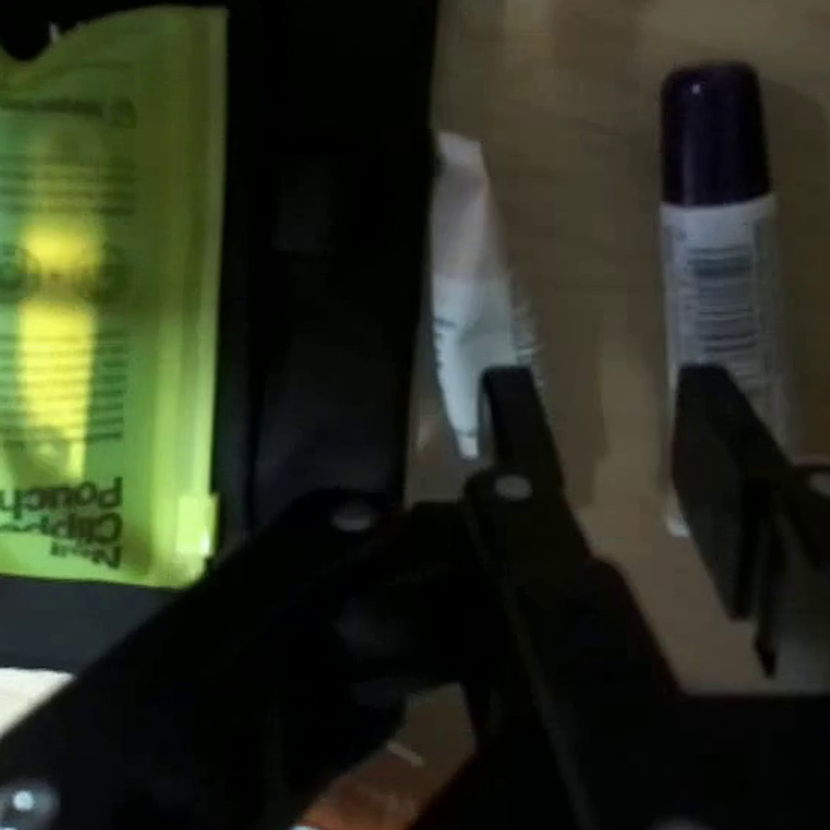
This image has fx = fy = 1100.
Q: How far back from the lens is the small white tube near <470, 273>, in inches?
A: 8 in.
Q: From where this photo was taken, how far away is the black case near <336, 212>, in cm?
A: 19 cm.
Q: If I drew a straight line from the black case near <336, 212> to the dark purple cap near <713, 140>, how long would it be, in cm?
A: 6 cm.
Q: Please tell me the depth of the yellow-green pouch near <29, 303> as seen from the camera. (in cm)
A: 17 cm.
